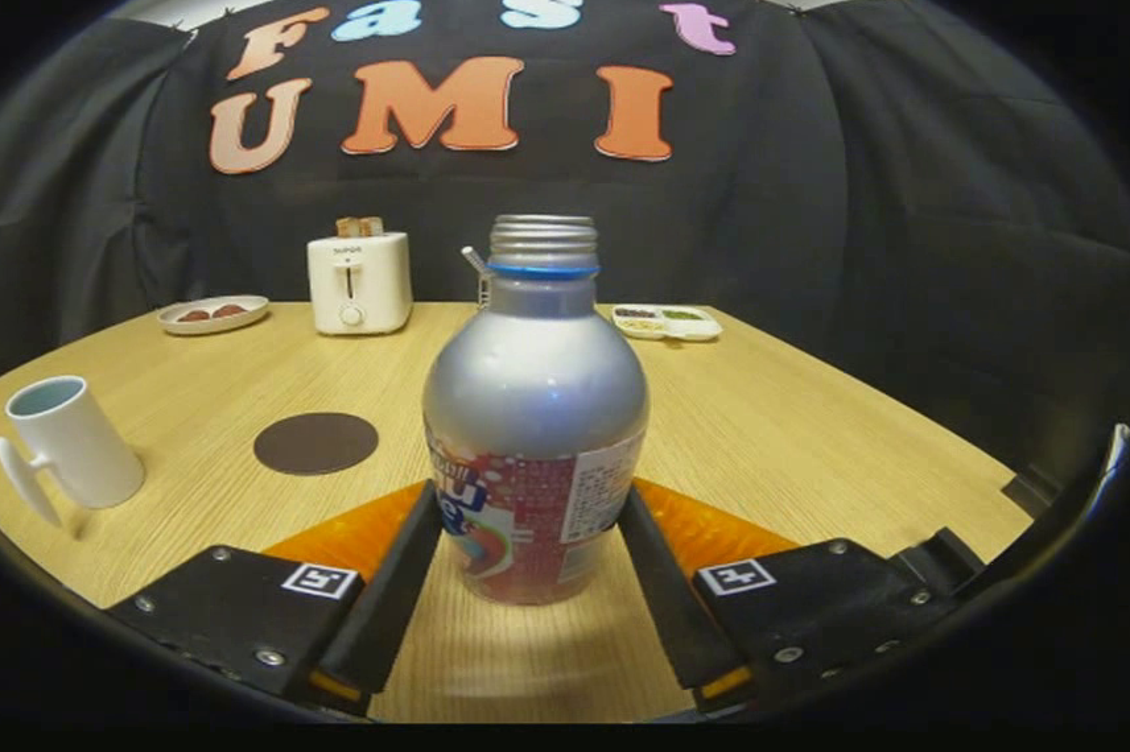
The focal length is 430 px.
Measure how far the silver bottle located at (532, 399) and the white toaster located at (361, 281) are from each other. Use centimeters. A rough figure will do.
48 centimeters

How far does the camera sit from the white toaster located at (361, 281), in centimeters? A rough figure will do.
53 centimeters

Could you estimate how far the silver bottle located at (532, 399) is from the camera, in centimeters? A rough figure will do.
10 centimeters

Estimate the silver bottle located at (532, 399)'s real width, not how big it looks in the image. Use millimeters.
62 millimeters

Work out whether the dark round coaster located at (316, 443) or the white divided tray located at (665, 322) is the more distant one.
The white divided tray

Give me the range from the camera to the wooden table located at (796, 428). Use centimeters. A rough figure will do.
29 centimeters

